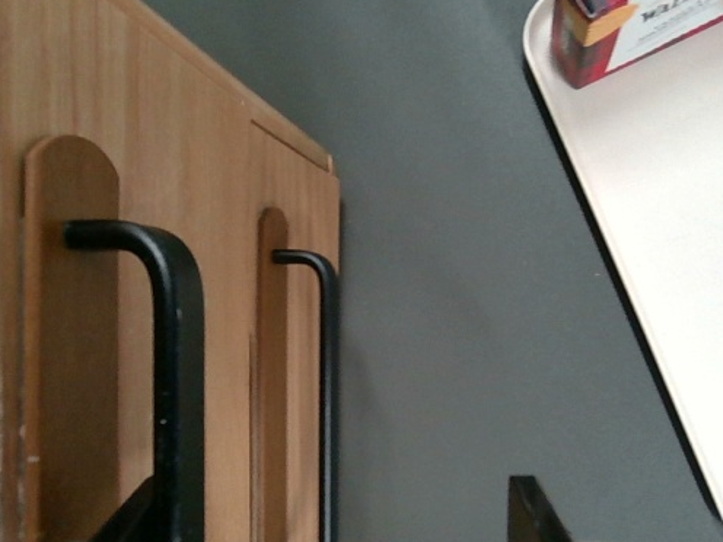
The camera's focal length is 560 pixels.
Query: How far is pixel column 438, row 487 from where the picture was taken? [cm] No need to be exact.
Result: approximately 39 cm
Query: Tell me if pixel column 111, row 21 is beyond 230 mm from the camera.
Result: no
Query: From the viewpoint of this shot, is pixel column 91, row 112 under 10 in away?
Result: yes
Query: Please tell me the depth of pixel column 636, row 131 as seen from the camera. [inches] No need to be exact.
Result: approximately 14 in
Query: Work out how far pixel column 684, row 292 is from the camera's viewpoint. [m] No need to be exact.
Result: approximately 0.35 m
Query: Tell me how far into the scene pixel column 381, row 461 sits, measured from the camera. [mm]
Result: approximately 398 mm
